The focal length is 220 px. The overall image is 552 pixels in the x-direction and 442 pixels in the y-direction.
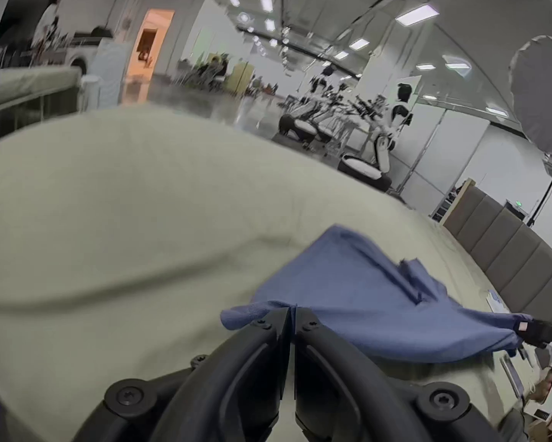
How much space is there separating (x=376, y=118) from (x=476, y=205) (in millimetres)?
1633

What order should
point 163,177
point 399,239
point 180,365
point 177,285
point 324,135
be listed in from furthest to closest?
point 324,135, point 399,239, point 163,177, point 177,285, point 180,365

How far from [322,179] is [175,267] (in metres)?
0.680

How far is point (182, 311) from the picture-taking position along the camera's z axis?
21.6 centimetres

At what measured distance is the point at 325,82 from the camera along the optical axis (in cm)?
324.2

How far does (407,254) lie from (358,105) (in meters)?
2.394

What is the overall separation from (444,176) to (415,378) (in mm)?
3165

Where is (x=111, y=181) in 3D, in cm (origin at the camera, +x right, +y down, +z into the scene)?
(-31.6, -7.3, 33.7)

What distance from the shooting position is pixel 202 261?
28.5cm

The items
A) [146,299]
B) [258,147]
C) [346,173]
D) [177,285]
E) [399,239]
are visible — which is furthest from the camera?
[346,173]

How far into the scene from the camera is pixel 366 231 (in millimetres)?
585

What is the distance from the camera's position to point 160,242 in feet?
0.923

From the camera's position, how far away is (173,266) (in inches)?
10.17

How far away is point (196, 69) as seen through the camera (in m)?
5.491

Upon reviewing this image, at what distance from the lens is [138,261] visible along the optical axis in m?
0.239

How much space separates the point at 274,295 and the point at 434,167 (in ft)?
11.394

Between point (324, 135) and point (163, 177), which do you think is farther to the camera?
point (324, 135)

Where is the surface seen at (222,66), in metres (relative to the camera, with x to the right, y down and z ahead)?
(-1.788, -4.849, 5.625)

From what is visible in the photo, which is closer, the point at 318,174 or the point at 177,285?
the point at 177,285

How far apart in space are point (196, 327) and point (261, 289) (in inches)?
3.91

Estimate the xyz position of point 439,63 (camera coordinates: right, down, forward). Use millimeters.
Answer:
(6025, -5964, 5098)

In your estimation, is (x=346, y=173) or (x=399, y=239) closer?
(x=399, y=239)

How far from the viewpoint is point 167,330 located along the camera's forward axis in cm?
19.0
